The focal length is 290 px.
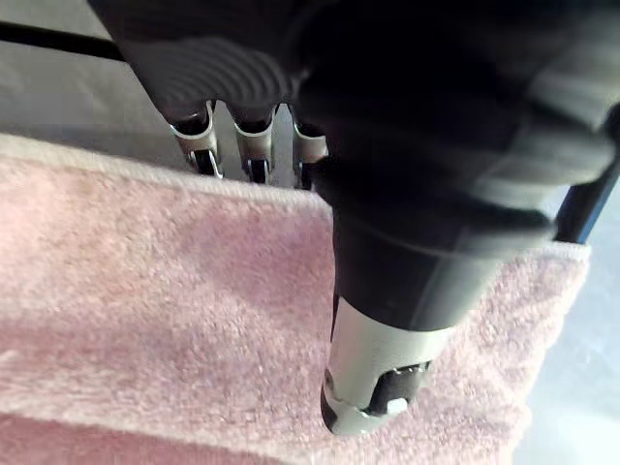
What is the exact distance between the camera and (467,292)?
5.7 cm

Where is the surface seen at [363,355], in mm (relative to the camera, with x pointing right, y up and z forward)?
(11, -28, 71)

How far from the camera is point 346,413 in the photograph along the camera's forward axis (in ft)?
0.265

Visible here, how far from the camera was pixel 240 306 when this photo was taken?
0.118 m

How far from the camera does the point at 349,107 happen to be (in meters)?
0.050

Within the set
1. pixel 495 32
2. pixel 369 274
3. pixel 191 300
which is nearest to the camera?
pixel 495 32

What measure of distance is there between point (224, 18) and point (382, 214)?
0.145ft

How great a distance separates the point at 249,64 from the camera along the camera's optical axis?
0.060 metres

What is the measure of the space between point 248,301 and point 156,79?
0.080 meters

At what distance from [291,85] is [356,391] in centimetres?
7.5

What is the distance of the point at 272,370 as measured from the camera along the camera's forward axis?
0.387ft

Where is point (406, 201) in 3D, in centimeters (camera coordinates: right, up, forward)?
(1.6, 0.7, 5.1)

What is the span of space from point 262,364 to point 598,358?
304 mm

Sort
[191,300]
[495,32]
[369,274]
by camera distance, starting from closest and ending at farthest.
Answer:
[495,32]
[369,274]
[191,300]

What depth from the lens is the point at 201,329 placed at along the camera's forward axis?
4.60 inches

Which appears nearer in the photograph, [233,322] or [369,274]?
[369,274]

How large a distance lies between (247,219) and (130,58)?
62mm

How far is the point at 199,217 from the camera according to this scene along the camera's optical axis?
117 millimetres

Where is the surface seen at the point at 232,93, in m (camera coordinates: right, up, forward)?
(-0.021, 0.036, 0.070)

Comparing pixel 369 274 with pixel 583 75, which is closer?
pixel 583 75

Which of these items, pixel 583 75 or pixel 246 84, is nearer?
pixel 583 75

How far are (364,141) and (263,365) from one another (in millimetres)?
100

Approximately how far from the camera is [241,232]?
0.117 meters
